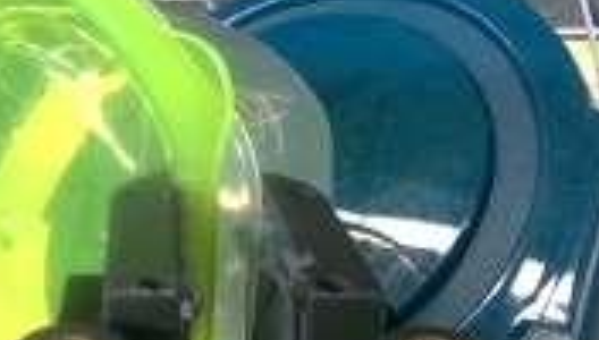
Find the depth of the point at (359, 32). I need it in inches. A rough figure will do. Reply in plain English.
The z-distance from the camera to the point at (359, 32) is 8 in.
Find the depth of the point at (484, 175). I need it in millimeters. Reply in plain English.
The range from the camera to the point at (484, 175) is 175 mm.
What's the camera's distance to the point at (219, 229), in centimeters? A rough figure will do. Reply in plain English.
The point at (219, 229) is at a depth of 10 cm.
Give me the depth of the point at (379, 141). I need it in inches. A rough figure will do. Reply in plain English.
The point at (379, 141) lies at roughly 8 in from the camera.
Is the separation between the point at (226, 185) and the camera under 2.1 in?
No
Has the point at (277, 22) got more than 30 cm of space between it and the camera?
No
